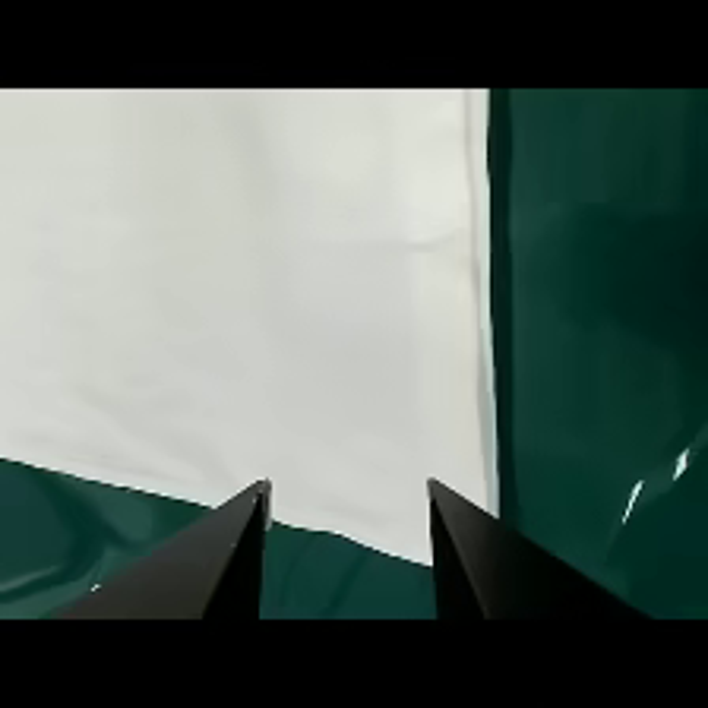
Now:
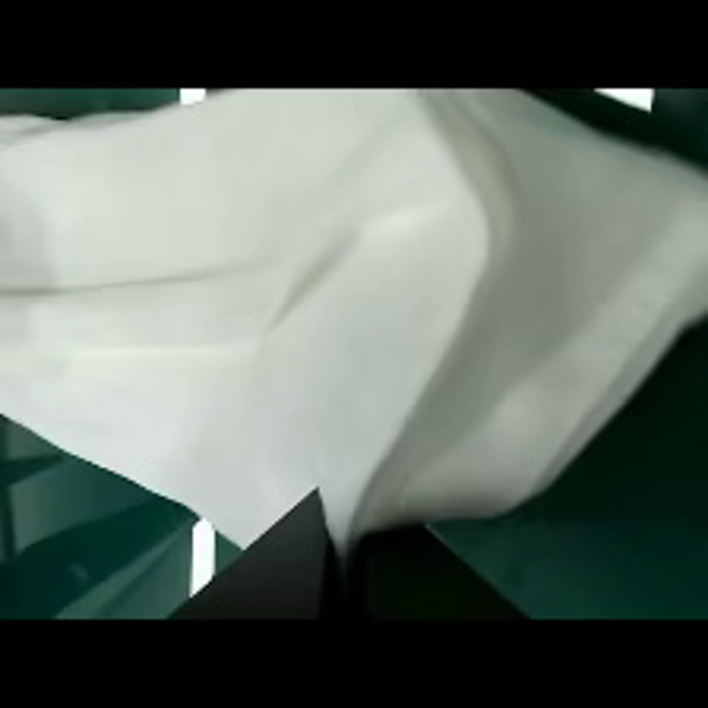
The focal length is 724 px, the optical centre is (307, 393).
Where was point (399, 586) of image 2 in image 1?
on the gripper
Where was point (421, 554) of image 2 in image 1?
on the gripper
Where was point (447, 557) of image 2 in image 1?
on the gripper
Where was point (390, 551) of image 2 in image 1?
on the gripper
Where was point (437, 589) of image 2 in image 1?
on the gripper
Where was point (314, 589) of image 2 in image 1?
on the gripper
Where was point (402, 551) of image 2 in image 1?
on the gripper
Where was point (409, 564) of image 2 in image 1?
on the gripper
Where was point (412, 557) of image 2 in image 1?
on the gripper
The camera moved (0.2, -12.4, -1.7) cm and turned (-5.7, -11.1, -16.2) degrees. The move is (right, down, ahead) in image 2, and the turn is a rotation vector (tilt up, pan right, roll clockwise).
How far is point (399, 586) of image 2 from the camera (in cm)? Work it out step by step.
In image 1: it moves with the camera, so can't triangulate
Depth by eye ≈ 11.3 cm
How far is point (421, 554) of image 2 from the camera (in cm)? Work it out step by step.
In image 1: it moves with the camera, so can't triangulate
Depth by eye ≈ 12.4 cm
